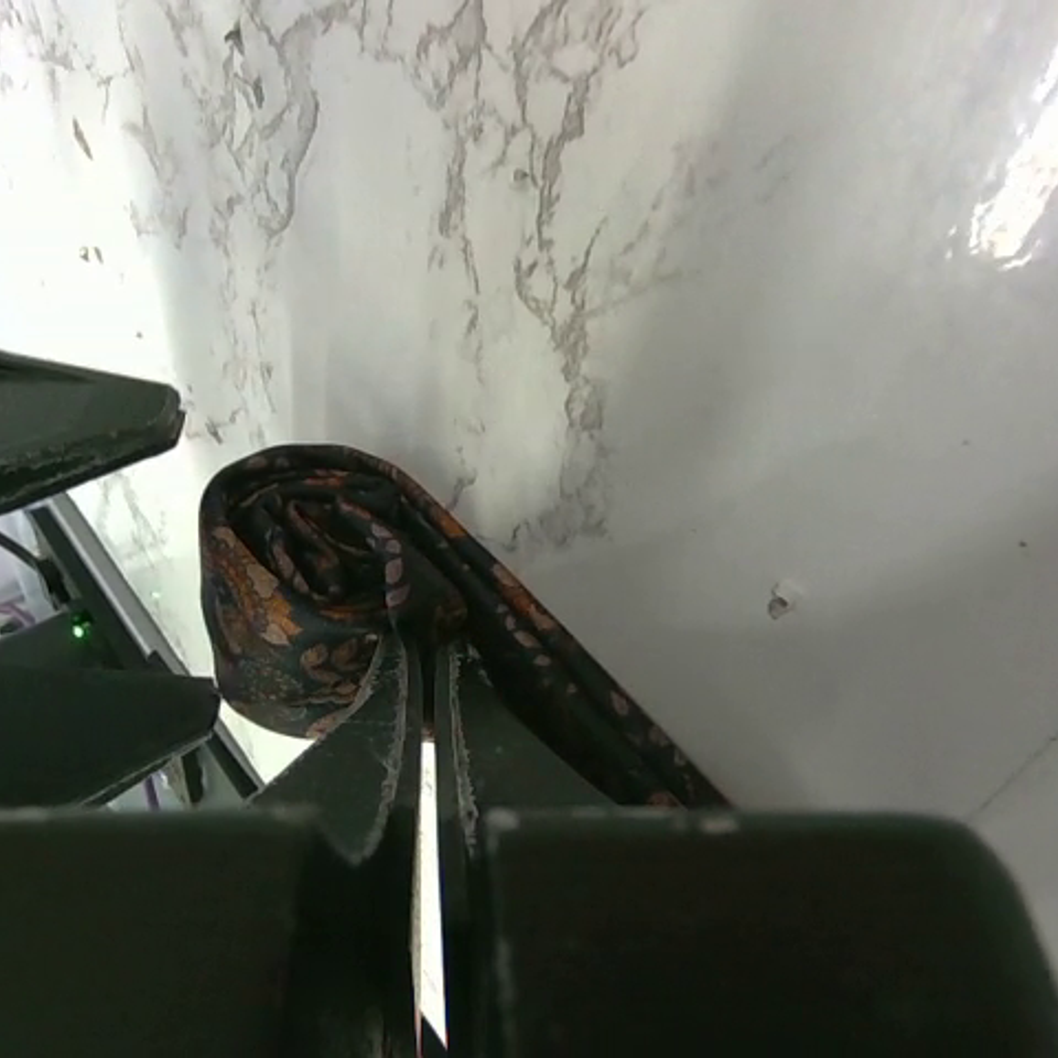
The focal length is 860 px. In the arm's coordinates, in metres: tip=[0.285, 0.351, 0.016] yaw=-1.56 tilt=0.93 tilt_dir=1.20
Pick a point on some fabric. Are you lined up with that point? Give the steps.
Fabric: pixel (329, 552)
Where the gripper would land if lowered vertically: (434, 651)
Error right in the image ≈ -0.011 m
Error up in the image ≈ 0.020 m
Image right, in the arm's axes = (cos(yaw), sin(yaw)) = (cos(-1.56), sin(-1.56)) = (0.011, -1.000)
Image up, in the arm's axes = (-sin(yaw), cos(yaw)) = (1.000, 0.011)
Move = error right · image right + error up · image up = -0.011 · (0.011, -1.000) + 0.020 · (1.000, 0.011) = (0.020, 0.011) m
Goal = tip + move = (0.285, 0.351) + (0.020, 0.011) = (0.305, 0.362) m
Length of the move = √(0.020² + 0.011²) = 0.023 m
Lined up (within 0.02 m)? 0.023 ≥ 0.02, so no
